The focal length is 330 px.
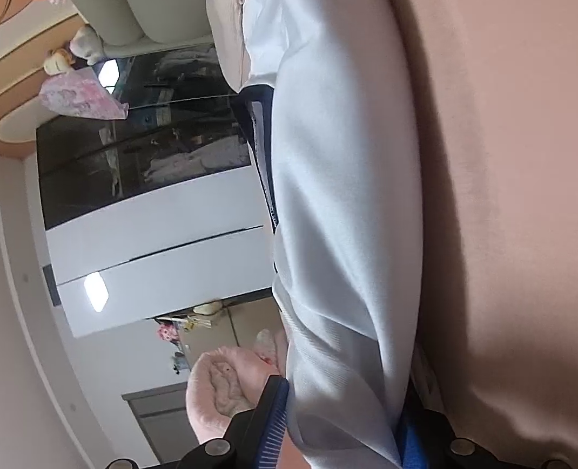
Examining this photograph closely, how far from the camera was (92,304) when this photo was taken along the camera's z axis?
1838 mm

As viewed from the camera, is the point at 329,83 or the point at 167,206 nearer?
the point at 329,83

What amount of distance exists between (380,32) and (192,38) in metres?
1.40

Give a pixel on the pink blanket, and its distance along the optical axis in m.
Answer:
(217, 397), 0.948 m

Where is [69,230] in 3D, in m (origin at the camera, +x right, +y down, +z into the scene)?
(-1.382, -0.095, 1.798)

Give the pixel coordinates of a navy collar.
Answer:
[258,144]

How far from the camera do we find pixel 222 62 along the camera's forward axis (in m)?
0.96

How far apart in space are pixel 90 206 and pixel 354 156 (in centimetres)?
219.2

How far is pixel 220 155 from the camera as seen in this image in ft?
6.27

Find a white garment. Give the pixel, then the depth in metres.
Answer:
(343, 198), 0.084 metres

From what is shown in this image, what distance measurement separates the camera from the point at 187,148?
1.90m

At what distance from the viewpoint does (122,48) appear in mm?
1164

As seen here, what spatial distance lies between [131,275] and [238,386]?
3.846 ft

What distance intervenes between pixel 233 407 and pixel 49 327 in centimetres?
232.5

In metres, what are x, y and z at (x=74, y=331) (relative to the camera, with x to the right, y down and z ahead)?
(-1.442, 0.546, 1.839)

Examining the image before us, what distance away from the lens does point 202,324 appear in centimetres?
187.5

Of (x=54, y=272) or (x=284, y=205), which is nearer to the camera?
(x=284, y=205)

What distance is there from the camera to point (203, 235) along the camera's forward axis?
6.191 ft

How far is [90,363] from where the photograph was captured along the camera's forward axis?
229.9cm

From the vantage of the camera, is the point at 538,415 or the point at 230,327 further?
the point at 230,327
